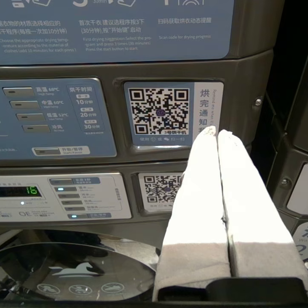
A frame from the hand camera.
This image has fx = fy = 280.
**If you stretched a string from the control panel at pixel (15, 119) straight to the surface at (53, 182), how long would it be?**
4.1 inches.

**Looking at this photo, is the surface at (53, 182) or the control panel at pixel (15, 119) farther from where the picture was taken?**
The surface at (53, 182).

**please estimate depth for the surface at (168, 175)**
14.8 inches.

